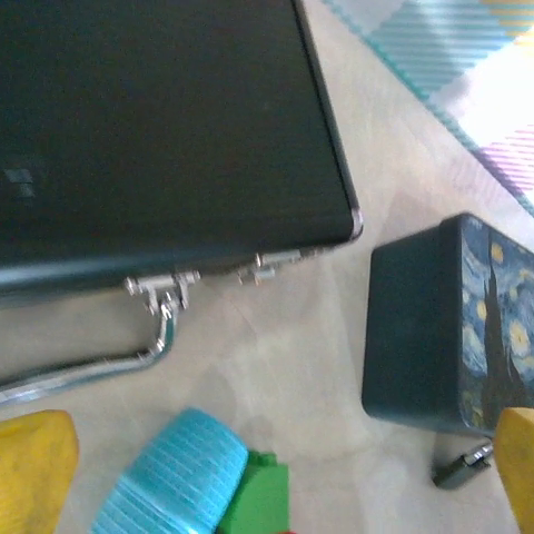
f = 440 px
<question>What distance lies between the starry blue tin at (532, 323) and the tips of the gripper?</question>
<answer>9.9 in</answer>
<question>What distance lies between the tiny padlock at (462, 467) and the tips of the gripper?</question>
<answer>9.7 in</answer>
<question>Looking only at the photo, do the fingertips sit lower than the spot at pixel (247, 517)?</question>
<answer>no</answer>
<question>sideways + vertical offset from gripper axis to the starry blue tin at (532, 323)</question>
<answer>right: 6.5 in, down: 3.3 in</answer>
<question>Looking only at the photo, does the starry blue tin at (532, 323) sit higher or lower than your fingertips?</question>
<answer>higher</answer>
